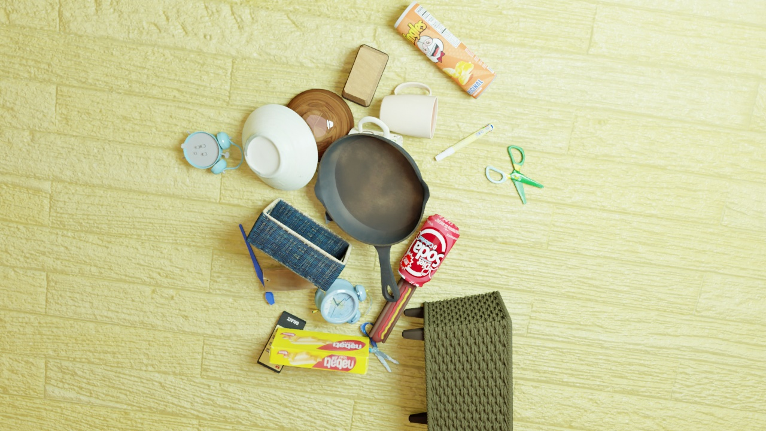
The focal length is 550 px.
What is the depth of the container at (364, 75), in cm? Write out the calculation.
Edge pixels: (375, 48), (354, 102)
Actual size parallel to the image plane ≈ 11.3 cm
Size in the image = sqrt((375 - 354)^2 + (102 - 48)^2) = 58 px
Depth = focal length * actual size / size in the image = 550 * 11.3 / 58 = 107.2 cm
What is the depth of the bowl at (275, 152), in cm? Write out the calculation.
Edge pixels: (280, 105), (281, 190)
Actual size parallel to the image plane ≈ 16.5 cm
Size in the image = sqrt((281 - 280)^2 + (190 - 105)^2) = 85 px
Depth = focal length * actual size / size in the image = 550 * 16.5 / 85 = 106.8 cm
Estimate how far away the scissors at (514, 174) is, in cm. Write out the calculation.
Edge pixels: (507, 148), (543, 186)
Actual size parallel to the image plane ≈ 10.9 cm
Size in the image = sqrt((543 - 507)^2 + (186 - 148)^2) = 52 px
Depth = focal length * actual size / size in the image = 550 * 10.9 / 52 = 115.3 cm
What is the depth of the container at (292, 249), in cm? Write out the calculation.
Edge pixels: (258, 216), (343, 269)
Actual size parallel to the image plane ≈ 19.8 cm
Size in the image = sqrt((343 - 258)^2 + (269 - 216)^2) = 100 px
Depth = focal length * actual size / size in the image = 550 * 19.8 / 100 = 108.9 cm
